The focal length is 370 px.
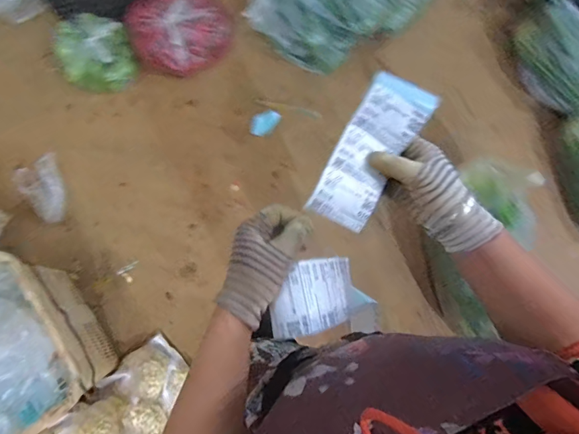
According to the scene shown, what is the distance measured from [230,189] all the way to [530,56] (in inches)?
45.94

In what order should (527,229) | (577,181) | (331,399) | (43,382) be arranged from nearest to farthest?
(331,399)
(43,382)
(527,229)
(577,181)

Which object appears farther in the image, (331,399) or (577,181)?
(577,181)

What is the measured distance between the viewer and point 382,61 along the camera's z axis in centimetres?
141.3

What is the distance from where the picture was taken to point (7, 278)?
0.976 metres

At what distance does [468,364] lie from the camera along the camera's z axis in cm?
27.5

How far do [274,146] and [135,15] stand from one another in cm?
72.2

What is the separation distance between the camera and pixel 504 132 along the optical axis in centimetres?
143.1

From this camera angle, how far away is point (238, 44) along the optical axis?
146.8 centimetres

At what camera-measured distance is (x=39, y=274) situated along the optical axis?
106.3 centimetres

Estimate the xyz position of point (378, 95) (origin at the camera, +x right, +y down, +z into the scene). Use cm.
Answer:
(9.5, -13.2, 39.9)

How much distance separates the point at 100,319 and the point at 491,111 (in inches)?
62.99

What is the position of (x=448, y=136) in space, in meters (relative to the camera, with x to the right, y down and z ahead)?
(0.595, -0.306, 1.421)

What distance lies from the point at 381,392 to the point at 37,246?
1394 millimetres

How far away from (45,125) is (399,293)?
1.406 metres

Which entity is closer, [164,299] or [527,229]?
[527,229]

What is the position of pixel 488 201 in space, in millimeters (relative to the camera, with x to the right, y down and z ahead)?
(561, -49, 1091)

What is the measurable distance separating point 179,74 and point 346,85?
25.95 inches

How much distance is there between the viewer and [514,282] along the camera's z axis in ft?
1.301

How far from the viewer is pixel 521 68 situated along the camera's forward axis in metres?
1.375

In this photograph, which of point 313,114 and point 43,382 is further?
point 313,114

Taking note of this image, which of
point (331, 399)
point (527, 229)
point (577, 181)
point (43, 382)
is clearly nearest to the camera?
point (331, 399)

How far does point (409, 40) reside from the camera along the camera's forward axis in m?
1.400
